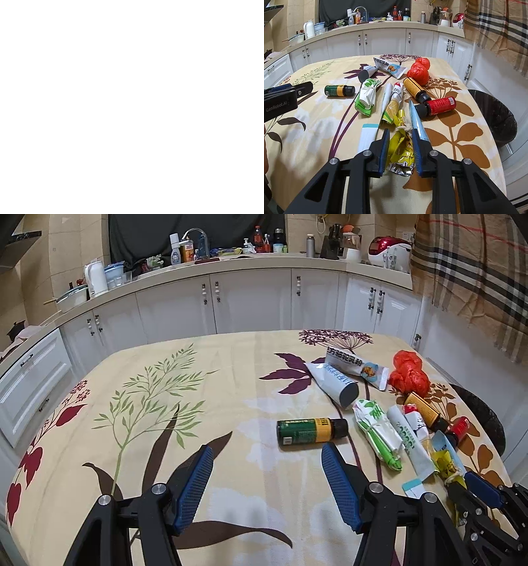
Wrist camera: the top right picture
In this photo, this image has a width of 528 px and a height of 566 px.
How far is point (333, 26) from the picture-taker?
3.815ft

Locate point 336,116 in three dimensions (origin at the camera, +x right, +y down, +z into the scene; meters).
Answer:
(-0.102, 0.017, 0.171)

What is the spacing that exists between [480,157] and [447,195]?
0.371 ft

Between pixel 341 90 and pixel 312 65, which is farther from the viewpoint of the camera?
pixel 312 65

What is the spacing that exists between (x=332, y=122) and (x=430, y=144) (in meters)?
0.15

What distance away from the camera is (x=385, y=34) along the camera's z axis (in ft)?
3.09

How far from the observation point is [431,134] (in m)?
0.14

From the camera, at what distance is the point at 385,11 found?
1.17 metres

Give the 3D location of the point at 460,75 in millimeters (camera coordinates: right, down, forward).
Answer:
(478, -230, 708)

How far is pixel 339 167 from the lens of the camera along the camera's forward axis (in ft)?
0.21

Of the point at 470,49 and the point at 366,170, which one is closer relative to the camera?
the point at 366,170

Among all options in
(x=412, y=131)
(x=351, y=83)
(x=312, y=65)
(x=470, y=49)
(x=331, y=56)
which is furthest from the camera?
(x=331, y=56)

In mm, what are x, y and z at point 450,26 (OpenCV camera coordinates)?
(646, -980, 966)

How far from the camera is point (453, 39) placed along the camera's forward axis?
0.70 meters

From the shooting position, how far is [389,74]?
28.6cm

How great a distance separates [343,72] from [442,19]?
134.8cm

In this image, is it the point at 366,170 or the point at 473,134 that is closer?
the point at 366,170

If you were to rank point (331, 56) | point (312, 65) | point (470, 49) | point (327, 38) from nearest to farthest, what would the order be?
1. point (312, 65)
2. point (470, 49)
3. point (327, 38)
4. point (331, 56)

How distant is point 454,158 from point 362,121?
0.14 meters

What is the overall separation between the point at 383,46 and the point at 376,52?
0.308ft

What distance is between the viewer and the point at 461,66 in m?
0.68

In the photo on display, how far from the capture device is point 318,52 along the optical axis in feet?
3.14

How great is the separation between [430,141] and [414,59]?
1.079 feet
